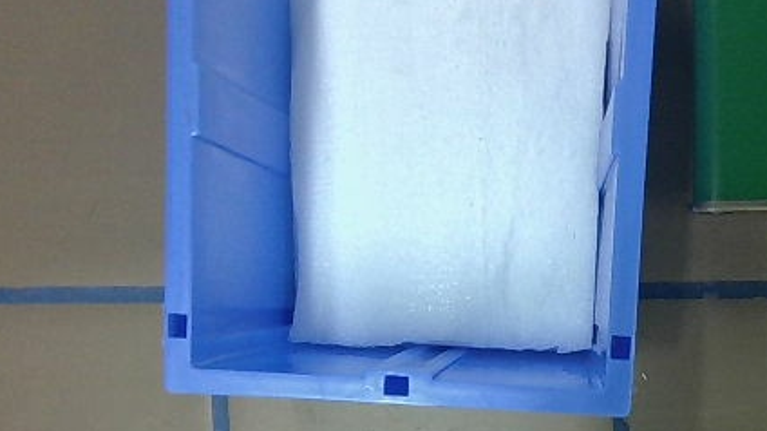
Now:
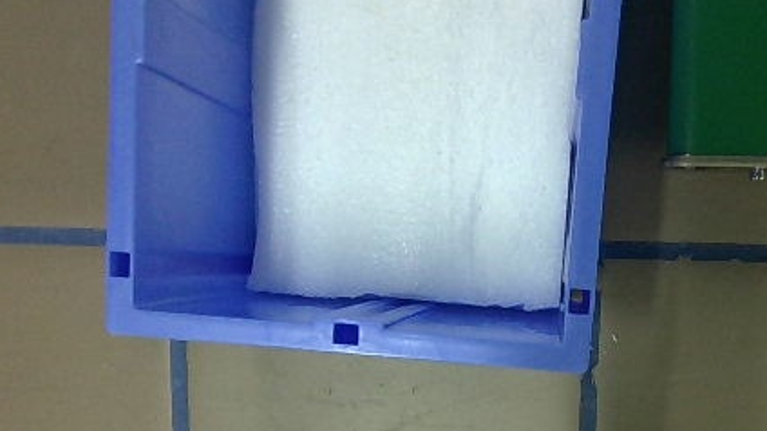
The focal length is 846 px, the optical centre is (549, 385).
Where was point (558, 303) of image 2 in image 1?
[590, 345]
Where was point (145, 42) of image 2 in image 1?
[200, 116]
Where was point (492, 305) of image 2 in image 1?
[527, 348]
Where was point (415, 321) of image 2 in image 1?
[457, 369]
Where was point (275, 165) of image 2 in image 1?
[314, 221]
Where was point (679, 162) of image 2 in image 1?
[706, 207]
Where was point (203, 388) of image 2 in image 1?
out of view
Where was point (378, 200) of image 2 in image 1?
[414, 251]
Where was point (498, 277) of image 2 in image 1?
[532, 323]
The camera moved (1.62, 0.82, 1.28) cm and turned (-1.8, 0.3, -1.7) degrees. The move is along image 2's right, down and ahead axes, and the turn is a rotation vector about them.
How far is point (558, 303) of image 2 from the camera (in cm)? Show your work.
In image 1: (590, 345)
Lens distortion: small
With the camera's turn undone = (590, 345) rotated by (1.8, -0.3, 1.7) degrees = (587, 320)
Shift in x = 587 - 558 = 29 px
Pixels from centre = 587 - 549 = 38 px
Depth = (focal length * move right - pixels from centre * move ahead) / shift = (846 * 1.62 - 38 * 1.28) / 29 = (1370.52 - 48.64) / 29 = 1321.88 / 29 = 45.6 cm
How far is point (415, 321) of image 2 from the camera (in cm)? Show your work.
In image 1: (457, 369)
Lens distortion: small
With the camera's turn undone = (457, 369) rotated by (1.8, -0.3, 1.7) degrees = (453, 340)
Shift in x = 453 - 415 = 38 px
Pixels from centre = 453 - 549 = -96 px
Depth = (focal length * move right - pixels from centre * move ahead) / shift = (846 * 1.62 - (-96) * 1.28) / 38 = (1370.52 - (-122.88)) / 38 = 1493.4 / 38 = 39.3 cm
